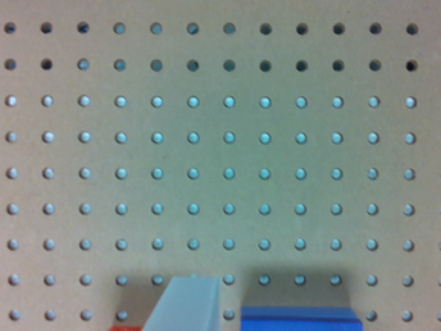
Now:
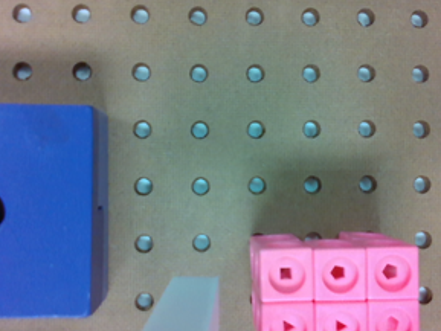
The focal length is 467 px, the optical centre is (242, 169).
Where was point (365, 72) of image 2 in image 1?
out of view
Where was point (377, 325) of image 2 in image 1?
out of view
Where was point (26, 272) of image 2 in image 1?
out of view
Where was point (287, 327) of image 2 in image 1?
out of view
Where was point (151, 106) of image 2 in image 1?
[377, 302]
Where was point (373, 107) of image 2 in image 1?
out of view
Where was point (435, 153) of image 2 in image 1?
out of view
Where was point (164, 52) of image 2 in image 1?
[386, 268]
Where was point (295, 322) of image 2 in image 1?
out of view
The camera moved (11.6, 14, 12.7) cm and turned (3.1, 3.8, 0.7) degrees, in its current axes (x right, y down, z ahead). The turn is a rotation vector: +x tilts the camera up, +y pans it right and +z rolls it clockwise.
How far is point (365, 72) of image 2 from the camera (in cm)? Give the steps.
Same point in image 1: out of view, so can't triangulate
Depth by eye ≈ 21.8 cm
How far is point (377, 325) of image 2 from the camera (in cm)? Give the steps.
Same point in image 1: out of view, so can't triangulate
Depth by eye ≈ 17.7 cm
